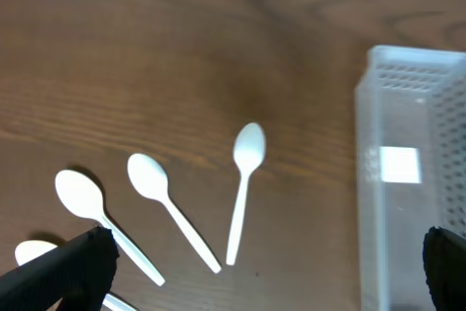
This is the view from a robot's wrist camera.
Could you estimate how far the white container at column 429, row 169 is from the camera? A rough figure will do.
42 cm
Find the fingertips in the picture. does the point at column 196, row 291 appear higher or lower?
lower
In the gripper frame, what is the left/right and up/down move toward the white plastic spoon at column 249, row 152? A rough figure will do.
left: 2 cm, down: 13 cm
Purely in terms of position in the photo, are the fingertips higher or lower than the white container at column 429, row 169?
lower
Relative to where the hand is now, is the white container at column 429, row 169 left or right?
right
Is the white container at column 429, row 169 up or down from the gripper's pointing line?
down
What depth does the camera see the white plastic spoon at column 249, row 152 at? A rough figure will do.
40 cm
